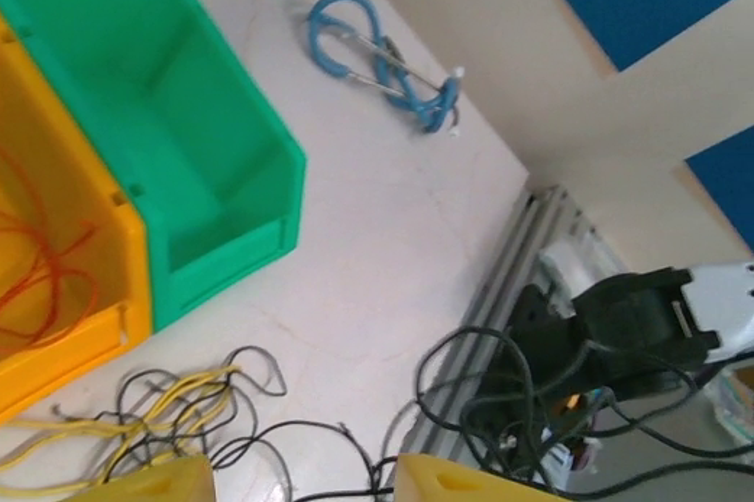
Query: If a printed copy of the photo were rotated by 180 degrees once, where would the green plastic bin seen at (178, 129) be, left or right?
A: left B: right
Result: B
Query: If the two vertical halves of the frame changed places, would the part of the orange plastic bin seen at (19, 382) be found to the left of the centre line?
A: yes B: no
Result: B
